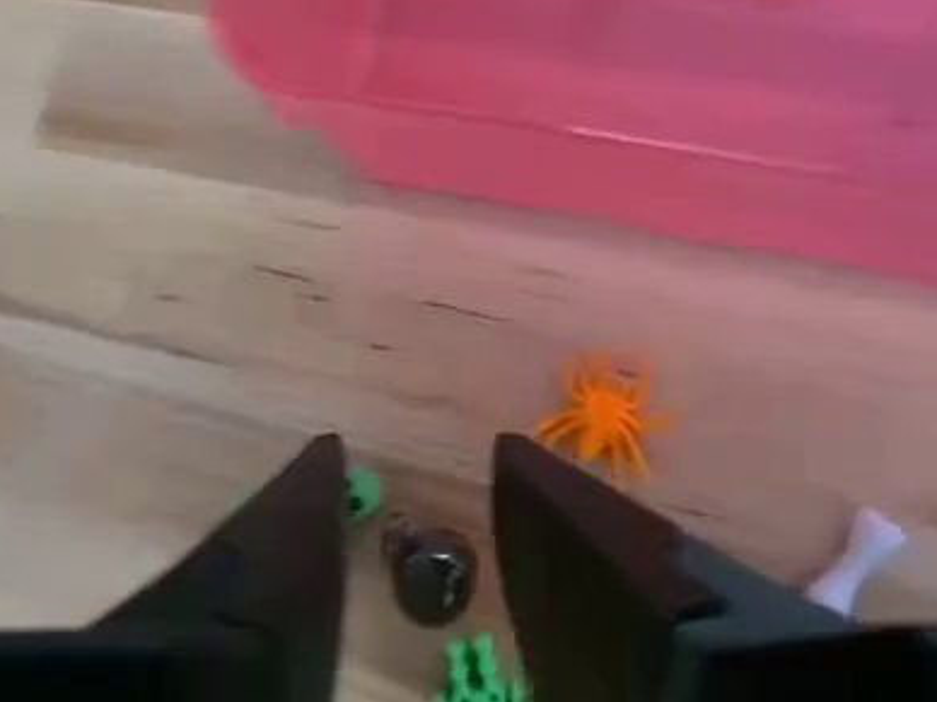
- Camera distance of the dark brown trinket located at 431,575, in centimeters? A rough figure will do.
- Somewhere near 17 cm.
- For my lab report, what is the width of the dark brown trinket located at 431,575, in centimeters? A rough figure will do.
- I'd say 2 cm.
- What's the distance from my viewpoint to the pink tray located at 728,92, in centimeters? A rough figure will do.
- Roughly 18 cm from the viewpoint.
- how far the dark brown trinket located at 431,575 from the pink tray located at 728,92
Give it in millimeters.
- Roughly 127 mm in a straight line.
